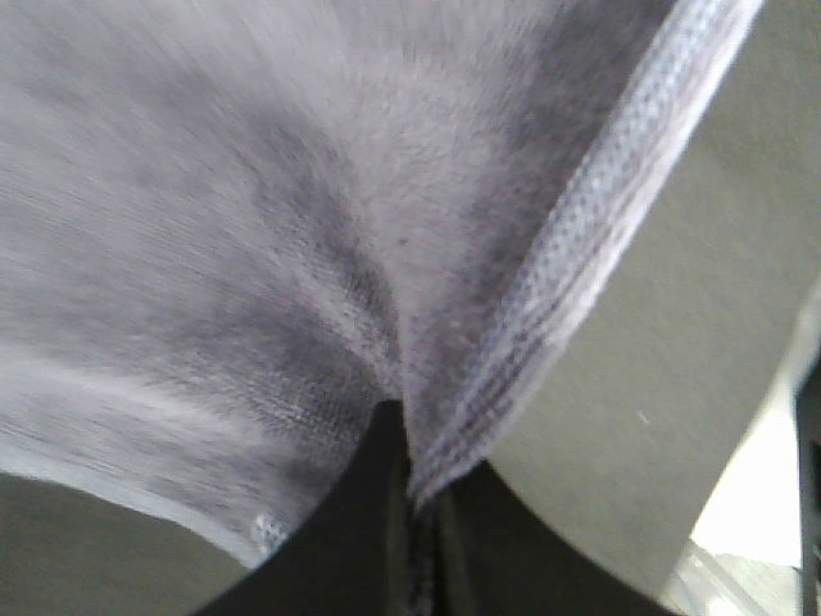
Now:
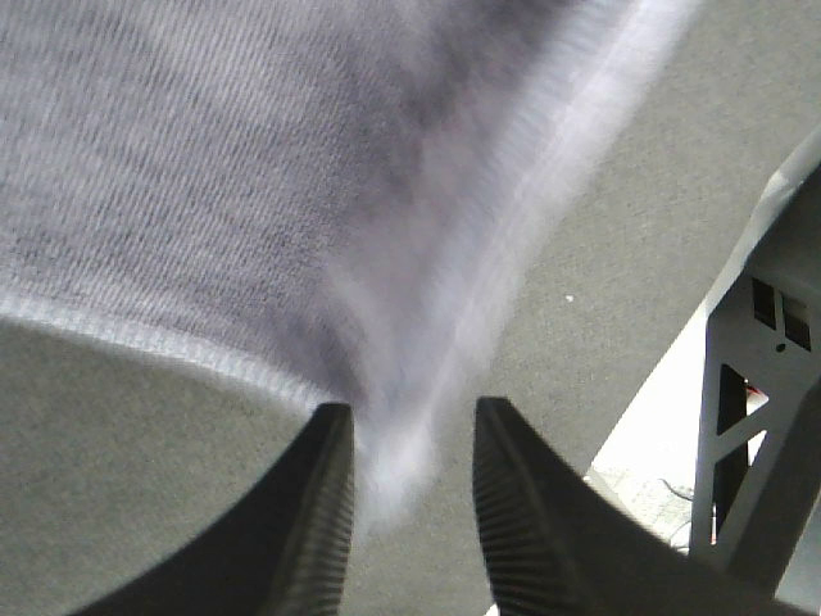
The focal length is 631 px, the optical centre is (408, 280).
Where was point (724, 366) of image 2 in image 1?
[815, 445]
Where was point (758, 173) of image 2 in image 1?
[798, 297]
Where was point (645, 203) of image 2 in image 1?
[702, 331]
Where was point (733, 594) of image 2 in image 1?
on the gripper
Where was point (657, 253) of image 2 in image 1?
[719, 370]
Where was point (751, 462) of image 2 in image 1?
out of view
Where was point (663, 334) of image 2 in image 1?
[737, 436]
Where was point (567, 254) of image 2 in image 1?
[641, 379]
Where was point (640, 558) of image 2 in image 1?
on the gripper
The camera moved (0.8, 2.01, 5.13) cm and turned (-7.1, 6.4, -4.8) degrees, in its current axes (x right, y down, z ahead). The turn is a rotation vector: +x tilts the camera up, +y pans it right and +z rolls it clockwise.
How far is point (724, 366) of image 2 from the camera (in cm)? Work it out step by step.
Match in image 1: (815, 445)
Lens distortion: small
Corrected for the turn = (815, 445) rotated by (7.1, -6.4, 4.8) degrees = (702, 384)
Shift in x = 702 - 724 = -22 px
Pixels from centre = 702 - 408 = 294 px
Depth = (focal length · move right - pixels from centre · move ahead) / shift = (631 · 0.8 - 294 · 5.13) / (-22) = (504.8 - 1508.22) / (-22) = -1003.42 / (-22) = 45.6 cm
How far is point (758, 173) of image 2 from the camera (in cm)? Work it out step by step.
Match in image 1: (798, 297)
Lens distortion: small
Corrected for the turn = (798, 297) rotated by (7.1, -6.4, 4.8) degrees = (708, 248)
Shift in y = 248 - 173 = 75 px
Pixels from centre = 248 - 280 = -32 px
Depth = (focal length · move down - pixels from centre · move ahead) / shift = (631 · 2.01 - (-32) · 5.13) / 75 = (1268.31 - (-164.16)) / 75 = 1432.47 / 75 = 19.1 cm
